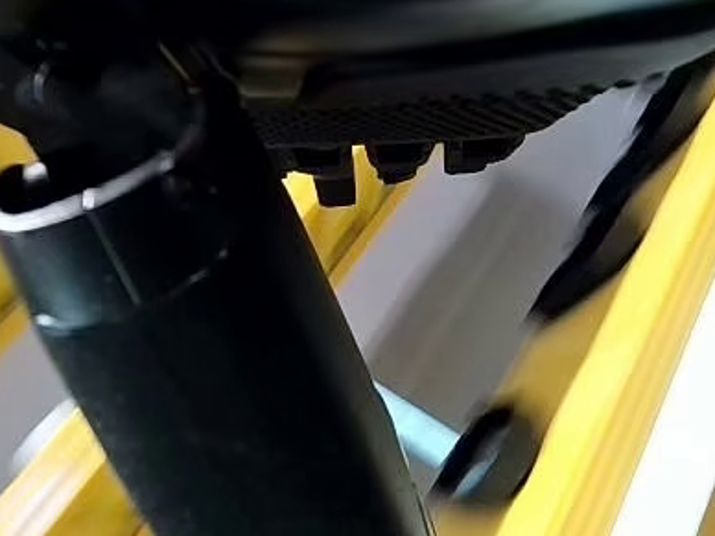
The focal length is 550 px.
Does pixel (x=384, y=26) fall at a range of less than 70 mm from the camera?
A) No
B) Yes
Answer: B
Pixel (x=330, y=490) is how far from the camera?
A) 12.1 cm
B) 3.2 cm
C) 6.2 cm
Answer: C
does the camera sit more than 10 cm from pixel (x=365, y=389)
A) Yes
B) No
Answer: B
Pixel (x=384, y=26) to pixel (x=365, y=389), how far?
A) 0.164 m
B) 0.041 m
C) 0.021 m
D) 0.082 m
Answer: B
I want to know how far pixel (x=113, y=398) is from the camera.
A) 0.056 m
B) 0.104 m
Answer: A
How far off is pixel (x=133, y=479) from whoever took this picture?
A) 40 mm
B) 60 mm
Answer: B
